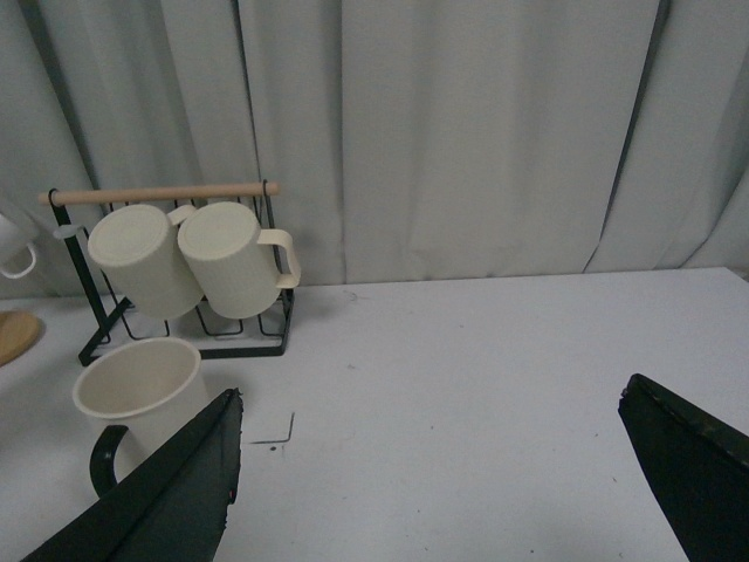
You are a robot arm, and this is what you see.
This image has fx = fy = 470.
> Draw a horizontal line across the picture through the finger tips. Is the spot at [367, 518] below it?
Yes.
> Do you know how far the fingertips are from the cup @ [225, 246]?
The fingertips are 14.2 inches from the cup @ [225, 246].
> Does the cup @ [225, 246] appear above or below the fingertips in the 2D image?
The cup @ [225, 246] appears above the fingertips in the 2D image.
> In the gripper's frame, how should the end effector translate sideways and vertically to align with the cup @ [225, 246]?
The alignment correction needed for the cup @ [225, 246] in the tool frame is 5.8 inches left and 4.4 inches down.
